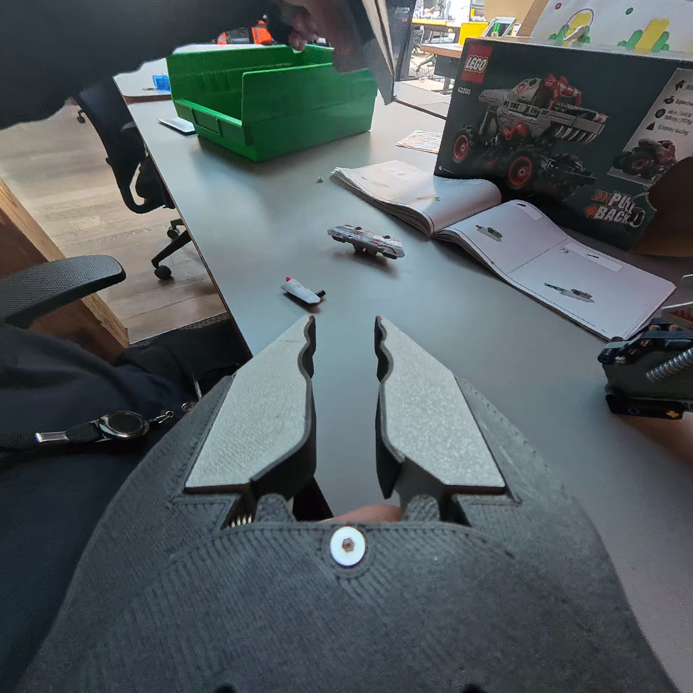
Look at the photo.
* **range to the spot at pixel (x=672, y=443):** 0.173 m.
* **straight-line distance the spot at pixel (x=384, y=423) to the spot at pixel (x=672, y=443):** 0.210 m.
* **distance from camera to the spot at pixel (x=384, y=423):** 0.078 m.
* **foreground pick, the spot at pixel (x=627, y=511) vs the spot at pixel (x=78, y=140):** The spot at pixel (x=627, y=511).
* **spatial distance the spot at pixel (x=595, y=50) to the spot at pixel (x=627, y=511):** 0.380 m.
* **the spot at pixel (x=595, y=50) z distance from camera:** 0.263 m.
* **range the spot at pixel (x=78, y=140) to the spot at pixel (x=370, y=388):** 4.244 m.
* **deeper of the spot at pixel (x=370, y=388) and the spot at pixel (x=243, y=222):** The spot at pixel (x=243, y=222).
